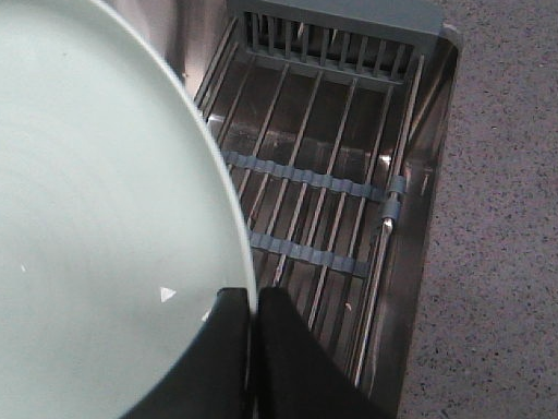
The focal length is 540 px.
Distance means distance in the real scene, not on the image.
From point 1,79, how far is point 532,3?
0.46 m

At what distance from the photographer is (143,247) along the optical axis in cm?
15.0

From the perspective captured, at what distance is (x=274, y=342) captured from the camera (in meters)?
0.09

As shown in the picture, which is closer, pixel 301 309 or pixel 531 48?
pixel 301 309

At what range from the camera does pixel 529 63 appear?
447 mm

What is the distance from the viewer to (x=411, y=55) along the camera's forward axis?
48.4cm

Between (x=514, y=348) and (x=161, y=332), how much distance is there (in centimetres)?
26.1

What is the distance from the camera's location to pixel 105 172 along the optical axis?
0.493ft

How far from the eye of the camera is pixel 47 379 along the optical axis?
0.16 m

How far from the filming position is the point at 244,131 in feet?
1.60

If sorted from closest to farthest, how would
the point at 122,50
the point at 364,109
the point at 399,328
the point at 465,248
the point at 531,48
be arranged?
1. the point at 122,50
2. the point at 399,328
3. the point at 465,248
4. the point at 531,48
5. the point at 364,109

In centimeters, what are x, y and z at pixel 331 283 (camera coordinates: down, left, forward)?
(5.6, -4.0, 41.7)

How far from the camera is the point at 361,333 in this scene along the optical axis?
35.6 centimetres

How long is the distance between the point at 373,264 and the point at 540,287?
0.10 m

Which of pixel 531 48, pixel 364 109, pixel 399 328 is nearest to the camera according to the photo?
pixel 399 328

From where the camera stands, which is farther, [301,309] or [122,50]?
[301,309]

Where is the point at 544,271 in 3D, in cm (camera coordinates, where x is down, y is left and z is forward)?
(3.9, -17.1, 36.2)

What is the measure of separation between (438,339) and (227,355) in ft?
0.92

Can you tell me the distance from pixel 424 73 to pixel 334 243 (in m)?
0.17

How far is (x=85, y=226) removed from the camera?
0.15 m

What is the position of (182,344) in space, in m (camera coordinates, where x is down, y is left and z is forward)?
(0.036, 0.026, 0.146)

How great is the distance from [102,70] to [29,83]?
2.4cm

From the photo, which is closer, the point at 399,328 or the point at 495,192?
the point at 399,328
